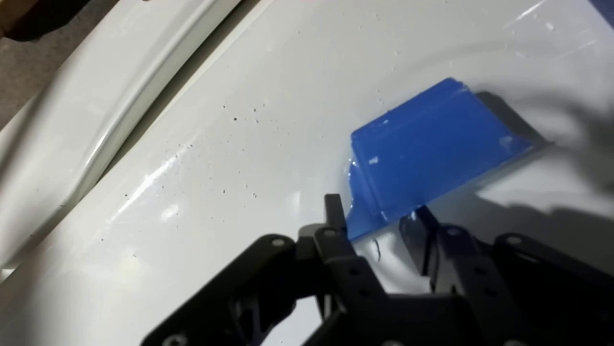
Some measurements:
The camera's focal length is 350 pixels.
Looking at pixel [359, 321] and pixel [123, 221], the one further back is pixel [123, 221].
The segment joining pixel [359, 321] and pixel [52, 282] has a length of 9.4 in.
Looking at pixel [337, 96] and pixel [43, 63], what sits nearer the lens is pixel [337, 96].
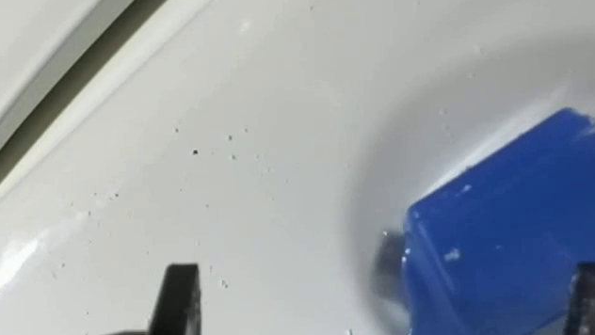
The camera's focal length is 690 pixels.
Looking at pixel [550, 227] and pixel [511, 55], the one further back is pixel [511, 55].
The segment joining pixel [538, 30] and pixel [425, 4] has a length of 1.5 in.
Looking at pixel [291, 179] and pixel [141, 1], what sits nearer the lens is pixel [291, 179].
